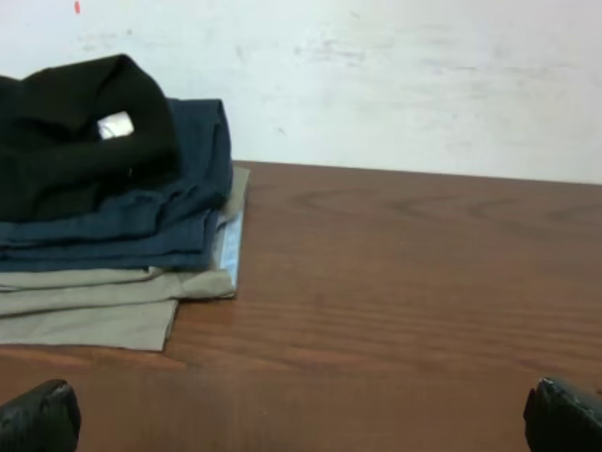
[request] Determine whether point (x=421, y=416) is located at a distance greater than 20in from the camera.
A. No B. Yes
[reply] A
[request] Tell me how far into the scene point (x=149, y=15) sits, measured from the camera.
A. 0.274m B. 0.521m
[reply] B
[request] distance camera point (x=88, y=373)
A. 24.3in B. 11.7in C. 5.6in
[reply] B
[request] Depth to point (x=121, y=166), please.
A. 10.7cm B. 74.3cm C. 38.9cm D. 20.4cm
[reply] C
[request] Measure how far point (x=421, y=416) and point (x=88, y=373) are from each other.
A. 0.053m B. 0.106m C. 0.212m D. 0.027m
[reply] C
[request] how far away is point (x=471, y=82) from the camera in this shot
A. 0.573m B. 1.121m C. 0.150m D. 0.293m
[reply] A
